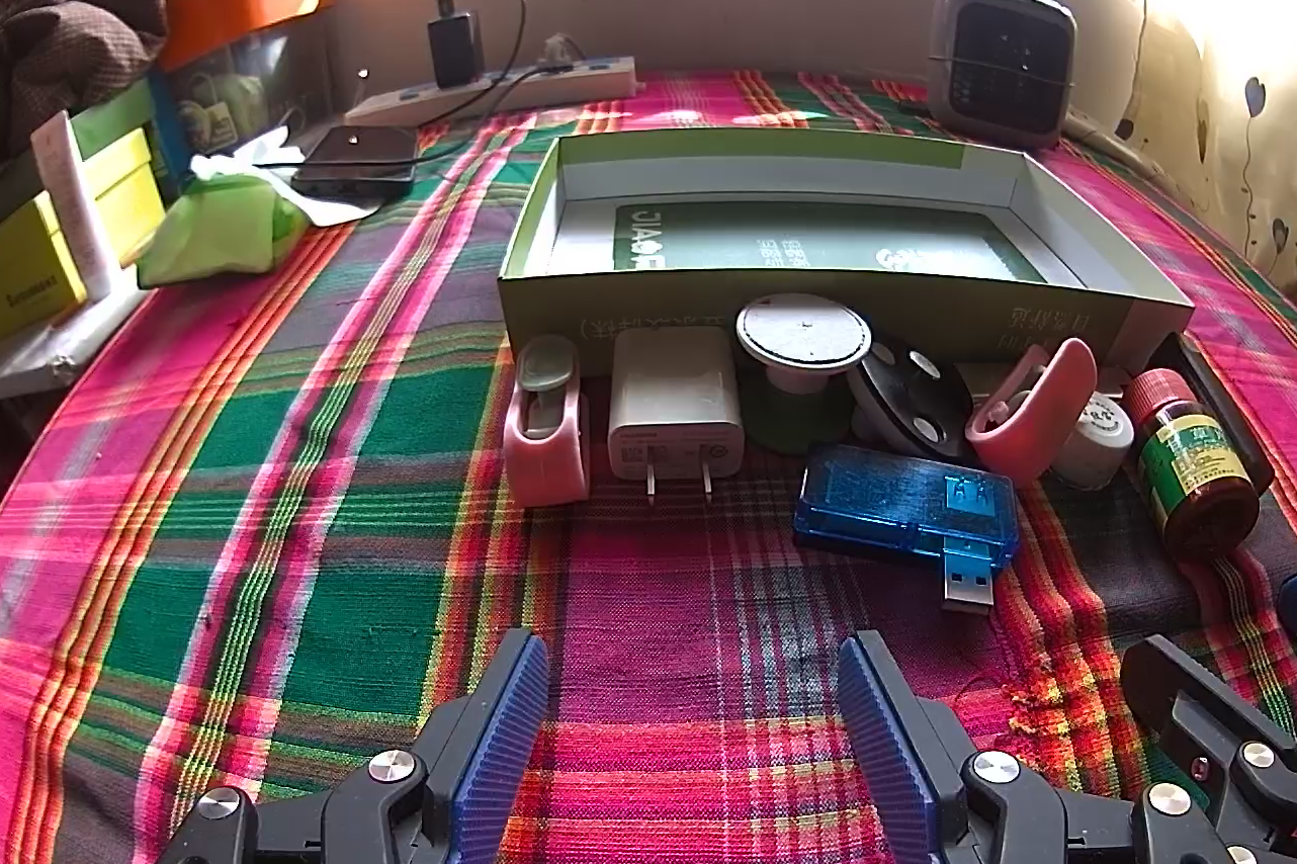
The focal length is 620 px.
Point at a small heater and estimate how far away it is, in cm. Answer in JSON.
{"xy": [1003, 61], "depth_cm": 34.9}
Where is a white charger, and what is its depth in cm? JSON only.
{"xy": [676, 405], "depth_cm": 15.1}
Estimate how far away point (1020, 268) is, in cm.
24.0
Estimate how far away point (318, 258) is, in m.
0.26
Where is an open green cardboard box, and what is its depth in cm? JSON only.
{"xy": [642, 307], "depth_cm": 16.8}
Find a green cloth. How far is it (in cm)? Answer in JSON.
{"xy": [219, 223], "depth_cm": 22.6}
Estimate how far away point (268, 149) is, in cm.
28.4
